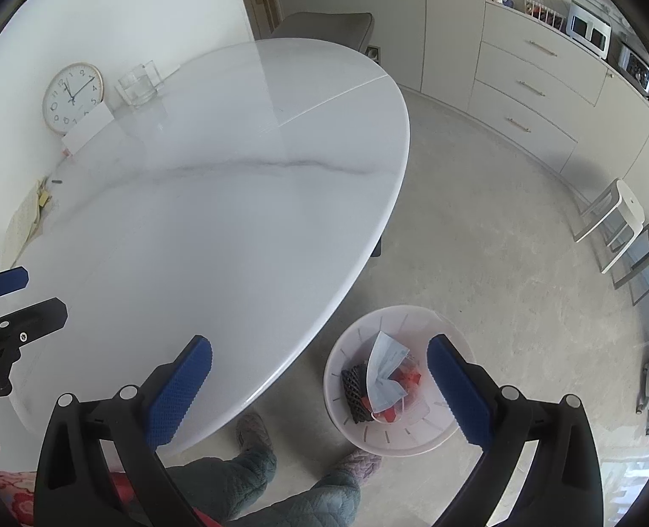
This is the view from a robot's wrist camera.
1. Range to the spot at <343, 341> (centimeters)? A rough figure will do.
Its depth is about 41 cm.
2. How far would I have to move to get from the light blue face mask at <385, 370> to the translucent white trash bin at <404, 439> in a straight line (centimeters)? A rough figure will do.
Estimated: 16 cm.
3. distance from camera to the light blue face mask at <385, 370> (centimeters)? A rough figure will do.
About 50 cm.
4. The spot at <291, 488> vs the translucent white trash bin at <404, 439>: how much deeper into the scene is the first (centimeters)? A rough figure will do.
by 31 cm
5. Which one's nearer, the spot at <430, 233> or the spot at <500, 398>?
The nearer one is the spot at <500, 398>.
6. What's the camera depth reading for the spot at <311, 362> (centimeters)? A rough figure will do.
The camera is 90 cm from the spot at <311, 362>.
